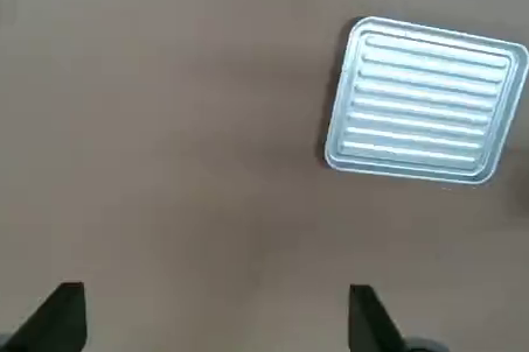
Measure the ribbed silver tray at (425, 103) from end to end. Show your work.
Physical size ≈ 19.8 cm
Edges: (413, 176), (442, 29)
Size in pixels = √((442 - 413)² + (176 - 29)²) = 150 px
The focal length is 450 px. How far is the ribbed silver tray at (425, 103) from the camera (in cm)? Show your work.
Distance = focal length × physical size / size in pixels = 450 × 19.8 / 150 = 59.4 cm
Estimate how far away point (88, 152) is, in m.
0.56
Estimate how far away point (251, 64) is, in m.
0.56
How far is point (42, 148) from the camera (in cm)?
54.9
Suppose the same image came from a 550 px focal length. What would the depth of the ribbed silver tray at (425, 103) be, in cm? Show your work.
Distance = focal length × physical size / size in pixels = 550 × 19.8 / 150 = 72.6 cm
